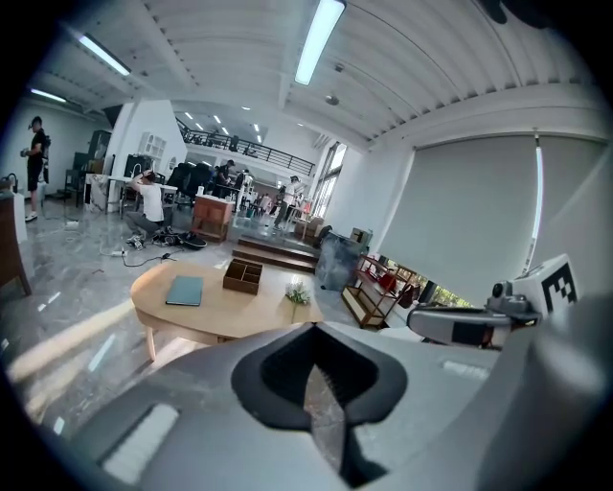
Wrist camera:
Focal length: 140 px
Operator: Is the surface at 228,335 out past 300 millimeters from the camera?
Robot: Yes
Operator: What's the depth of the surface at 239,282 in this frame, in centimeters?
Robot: 69.9 centimeters
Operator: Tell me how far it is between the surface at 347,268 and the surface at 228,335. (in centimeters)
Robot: 174.4 centimeters
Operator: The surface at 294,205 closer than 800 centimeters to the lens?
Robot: Yes
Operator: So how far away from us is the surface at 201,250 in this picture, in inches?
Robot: 70.9 inches
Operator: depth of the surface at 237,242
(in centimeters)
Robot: 253.8 centimeters
